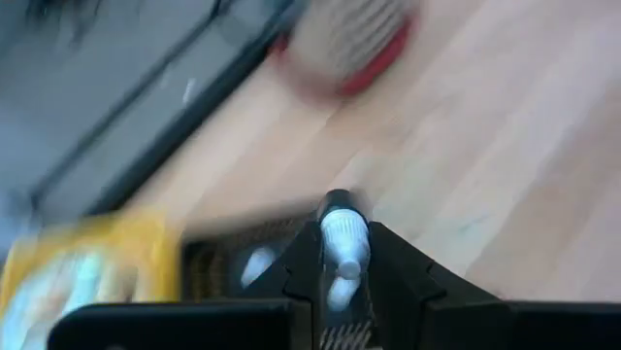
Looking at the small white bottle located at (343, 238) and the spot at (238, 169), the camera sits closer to the small white bottle located at (343, 238).
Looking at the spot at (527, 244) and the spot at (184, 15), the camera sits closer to the spot at (527, 244).
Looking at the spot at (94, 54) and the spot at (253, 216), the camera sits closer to the spot at (253, 216).
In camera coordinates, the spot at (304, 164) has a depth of 33 centimeters.
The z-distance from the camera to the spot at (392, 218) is 30 centimeters.
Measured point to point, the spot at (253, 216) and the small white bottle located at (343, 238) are 24 centimeters apart.
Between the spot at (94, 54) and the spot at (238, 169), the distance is 218 centimeters.
